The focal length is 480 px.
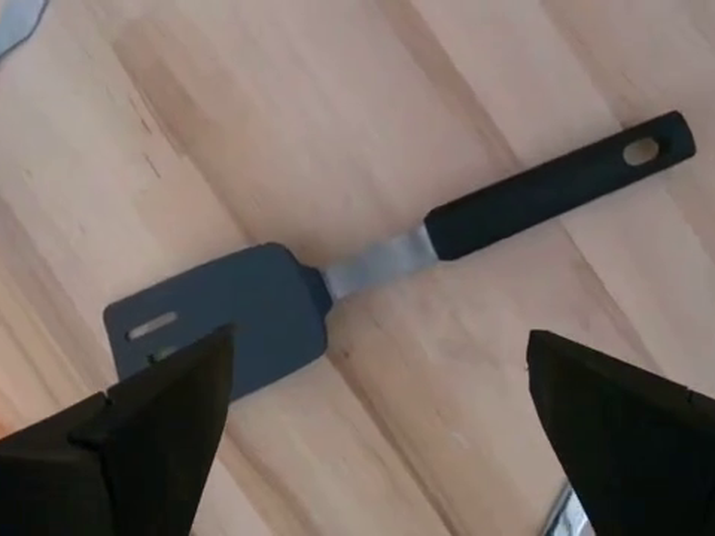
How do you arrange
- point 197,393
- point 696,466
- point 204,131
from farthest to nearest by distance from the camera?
1. point 204,131
2. point 197,393
3. point 696,466

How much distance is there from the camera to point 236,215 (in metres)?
0.260

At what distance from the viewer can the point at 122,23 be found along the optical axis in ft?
0.836

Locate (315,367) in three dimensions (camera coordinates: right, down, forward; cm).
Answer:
(-2.4, 5.5, 26.5)

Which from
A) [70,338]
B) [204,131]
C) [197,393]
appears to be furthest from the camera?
[70,338]

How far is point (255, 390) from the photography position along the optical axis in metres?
0.249

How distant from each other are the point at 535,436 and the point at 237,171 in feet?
0.688

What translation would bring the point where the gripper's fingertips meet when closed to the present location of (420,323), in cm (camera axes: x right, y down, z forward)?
(2.7, 0.9, 14.4)

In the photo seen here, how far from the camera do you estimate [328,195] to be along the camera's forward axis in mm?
251

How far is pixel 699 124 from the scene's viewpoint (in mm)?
224

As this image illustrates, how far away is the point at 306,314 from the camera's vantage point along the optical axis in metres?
0.229

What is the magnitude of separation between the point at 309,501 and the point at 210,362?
21.9 cm

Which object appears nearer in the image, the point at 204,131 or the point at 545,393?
the point at 545,393

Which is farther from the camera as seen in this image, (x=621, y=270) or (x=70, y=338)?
(x=70, y=338)

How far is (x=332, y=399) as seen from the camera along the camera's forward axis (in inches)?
10.46

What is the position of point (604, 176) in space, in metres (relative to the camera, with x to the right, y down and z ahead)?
(0.109, -0.041, 0.217)

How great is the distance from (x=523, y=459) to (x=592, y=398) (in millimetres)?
195

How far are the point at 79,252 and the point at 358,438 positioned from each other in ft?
0.636

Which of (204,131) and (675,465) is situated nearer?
(675,465)

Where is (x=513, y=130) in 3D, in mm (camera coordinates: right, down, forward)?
(75, -66, 235)

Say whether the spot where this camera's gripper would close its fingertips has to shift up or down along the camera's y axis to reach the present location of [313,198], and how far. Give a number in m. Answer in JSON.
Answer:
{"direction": "up", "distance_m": 0.056}

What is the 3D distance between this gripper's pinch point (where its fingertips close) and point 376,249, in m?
0.141

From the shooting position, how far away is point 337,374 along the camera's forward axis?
263 millimetres

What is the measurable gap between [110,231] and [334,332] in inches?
5.56

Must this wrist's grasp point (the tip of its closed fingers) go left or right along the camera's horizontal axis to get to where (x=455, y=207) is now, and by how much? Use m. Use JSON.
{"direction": "right", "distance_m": 0.040}

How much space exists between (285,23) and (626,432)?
23.8cm

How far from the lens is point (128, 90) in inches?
10.20
